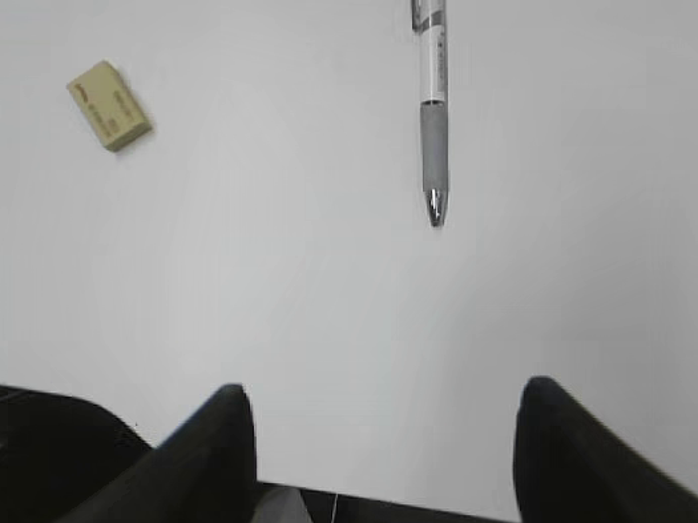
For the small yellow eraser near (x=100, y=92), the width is 0.021 m.
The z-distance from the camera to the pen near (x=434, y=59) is 0.294 m.
